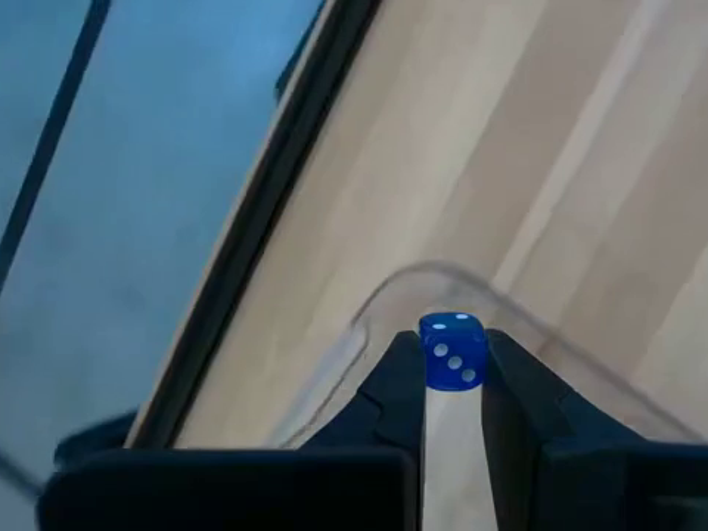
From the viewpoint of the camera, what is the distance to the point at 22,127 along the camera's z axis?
5.051ft

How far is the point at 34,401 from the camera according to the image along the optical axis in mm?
1489

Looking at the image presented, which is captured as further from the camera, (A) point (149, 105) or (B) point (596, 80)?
(A) point (149, 105)

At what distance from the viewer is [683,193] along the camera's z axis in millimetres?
251

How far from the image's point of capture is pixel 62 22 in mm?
1493

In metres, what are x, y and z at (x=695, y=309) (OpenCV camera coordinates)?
(0.188, 0.024, 0.247)

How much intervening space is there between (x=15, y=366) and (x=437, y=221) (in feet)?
5.444

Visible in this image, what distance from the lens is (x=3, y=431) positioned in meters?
1.526

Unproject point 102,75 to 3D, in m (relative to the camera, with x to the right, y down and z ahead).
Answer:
(-0.698, -0.529, 1.388)

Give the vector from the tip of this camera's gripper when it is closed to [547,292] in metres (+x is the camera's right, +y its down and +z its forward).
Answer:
(0.096, -0.004, 0.166)

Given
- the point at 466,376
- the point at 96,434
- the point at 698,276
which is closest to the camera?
the point at 466,376

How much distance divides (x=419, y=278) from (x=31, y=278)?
61.80 inches

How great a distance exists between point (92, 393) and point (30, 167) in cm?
70.0

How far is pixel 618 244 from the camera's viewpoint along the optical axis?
26.2 cm

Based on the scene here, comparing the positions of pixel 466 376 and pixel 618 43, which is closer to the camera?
pixel 466 376

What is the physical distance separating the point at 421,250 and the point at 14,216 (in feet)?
5.372

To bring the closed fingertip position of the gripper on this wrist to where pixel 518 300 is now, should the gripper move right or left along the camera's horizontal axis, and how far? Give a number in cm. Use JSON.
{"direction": "right", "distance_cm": 8.0}

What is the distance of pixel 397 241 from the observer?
305mm

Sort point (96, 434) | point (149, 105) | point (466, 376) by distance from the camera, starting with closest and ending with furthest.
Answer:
point (466, 376)
point (96, 434)
point (149, 105)

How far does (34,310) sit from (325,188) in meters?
1.511

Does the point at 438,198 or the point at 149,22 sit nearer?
the point at 438,198

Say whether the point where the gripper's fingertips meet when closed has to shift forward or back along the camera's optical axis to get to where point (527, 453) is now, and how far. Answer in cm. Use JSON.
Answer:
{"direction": "back", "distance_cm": 4.3}

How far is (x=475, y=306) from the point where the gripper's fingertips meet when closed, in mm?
188

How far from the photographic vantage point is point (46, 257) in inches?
58.51

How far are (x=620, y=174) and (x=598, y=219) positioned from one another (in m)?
0.028

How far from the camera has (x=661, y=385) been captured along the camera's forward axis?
0.251 m

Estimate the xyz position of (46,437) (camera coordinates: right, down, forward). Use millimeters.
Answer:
(-904, 508, 1469)
